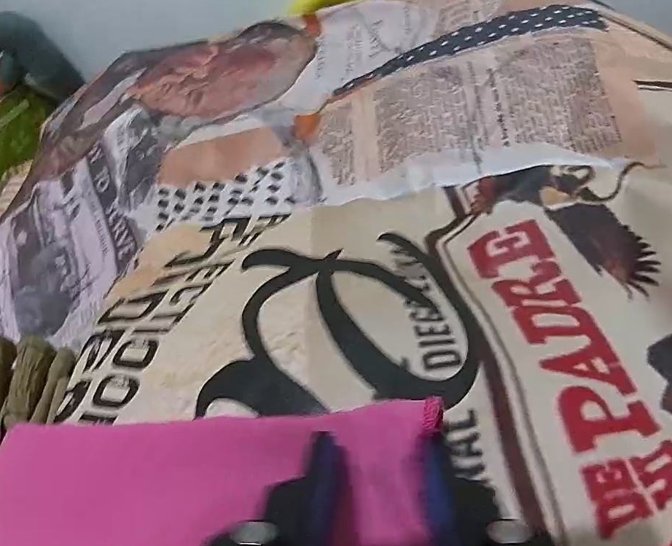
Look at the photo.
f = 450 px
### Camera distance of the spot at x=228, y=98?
37.9 cm

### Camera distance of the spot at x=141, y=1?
105.1 cm

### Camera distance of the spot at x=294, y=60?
38.0 cm

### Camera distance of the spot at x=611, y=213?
19.2 cm

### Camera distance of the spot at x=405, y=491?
10.1 cm

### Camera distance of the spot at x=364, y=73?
32.4 cm

